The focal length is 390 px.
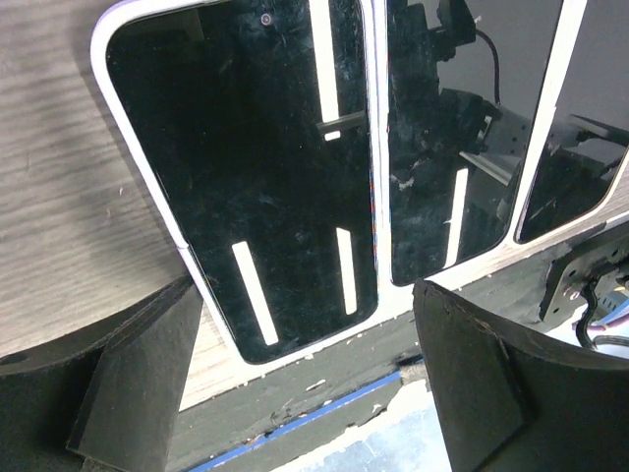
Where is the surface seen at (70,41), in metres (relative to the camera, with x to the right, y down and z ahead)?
(-0.060, -0.048, 0.093)

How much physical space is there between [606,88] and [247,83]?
0.513 feet

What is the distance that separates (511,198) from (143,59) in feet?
0.533

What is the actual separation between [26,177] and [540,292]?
30.5cm

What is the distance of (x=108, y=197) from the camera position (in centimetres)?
11.8

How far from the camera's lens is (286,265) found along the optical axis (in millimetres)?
150

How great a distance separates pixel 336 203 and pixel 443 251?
0.232 feet

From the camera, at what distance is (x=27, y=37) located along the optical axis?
9.0 centimetres

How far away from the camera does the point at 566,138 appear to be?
0.566 ft

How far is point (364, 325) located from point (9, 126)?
0.574ft

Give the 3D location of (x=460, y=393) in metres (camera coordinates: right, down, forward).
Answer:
(0.039, 0.042, 0.102)

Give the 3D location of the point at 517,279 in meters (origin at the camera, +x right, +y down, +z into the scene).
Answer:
(0.134, 0.028, 0.255)

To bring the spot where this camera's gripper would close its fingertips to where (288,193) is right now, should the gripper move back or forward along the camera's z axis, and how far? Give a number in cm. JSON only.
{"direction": "back", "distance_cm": 1.8}

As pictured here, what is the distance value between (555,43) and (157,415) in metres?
0.180

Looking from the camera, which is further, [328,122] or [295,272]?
[295,272]

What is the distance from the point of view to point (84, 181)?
11.3 cm

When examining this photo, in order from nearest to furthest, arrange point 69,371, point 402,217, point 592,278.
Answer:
point 69,371, point 402,217, point 592,278

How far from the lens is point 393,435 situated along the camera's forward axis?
0.322 metres

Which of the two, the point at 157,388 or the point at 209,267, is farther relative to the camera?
the point at 209,267

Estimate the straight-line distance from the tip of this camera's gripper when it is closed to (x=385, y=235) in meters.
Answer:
0.040

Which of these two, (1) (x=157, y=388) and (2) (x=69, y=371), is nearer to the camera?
(2) (x=69, y=371)

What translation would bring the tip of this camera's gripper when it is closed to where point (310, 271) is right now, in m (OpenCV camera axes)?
(0.001, -0.005, 0.008)

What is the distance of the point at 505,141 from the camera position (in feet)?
0.517

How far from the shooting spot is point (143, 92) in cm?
9.7

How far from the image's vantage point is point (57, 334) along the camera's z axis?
13.9 centimetres

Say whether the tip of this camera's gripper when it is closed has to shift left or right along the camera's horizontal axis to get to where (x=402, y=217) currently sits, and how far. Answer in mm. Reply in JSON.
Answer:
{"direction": "right", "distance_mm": 39}

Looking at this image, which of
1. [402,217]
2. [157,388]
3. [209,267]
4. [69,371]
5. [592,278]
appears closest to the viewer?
[69,371]
